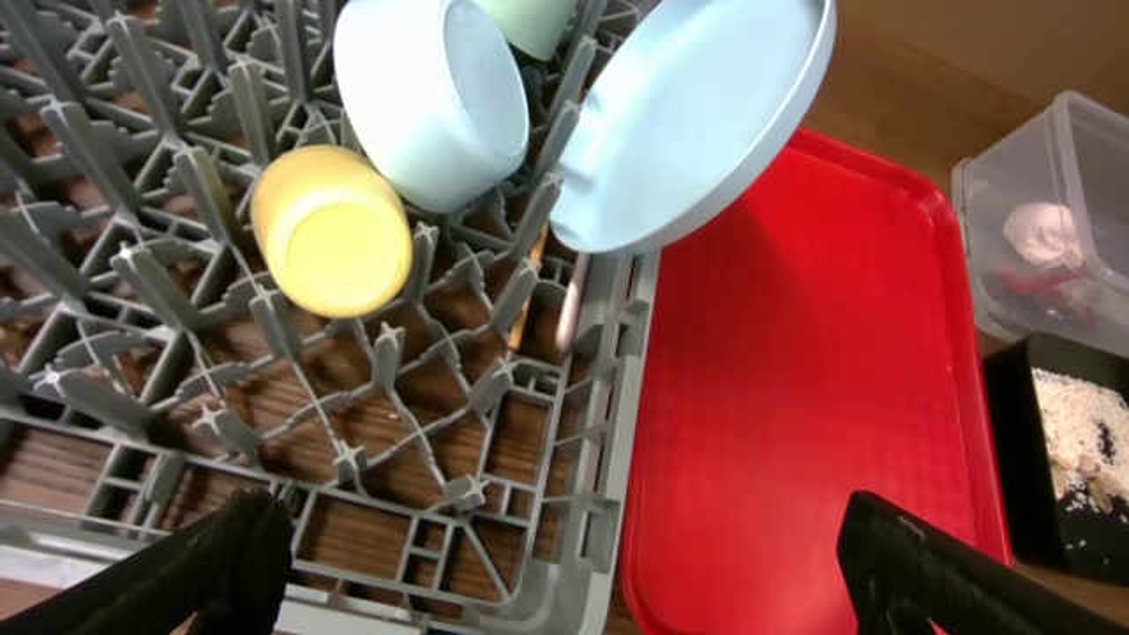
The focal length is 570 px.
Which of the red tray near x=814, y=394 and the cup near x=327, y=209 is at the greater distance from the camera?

the red tray

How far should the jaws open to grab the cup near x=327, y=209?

around 5.8 cm

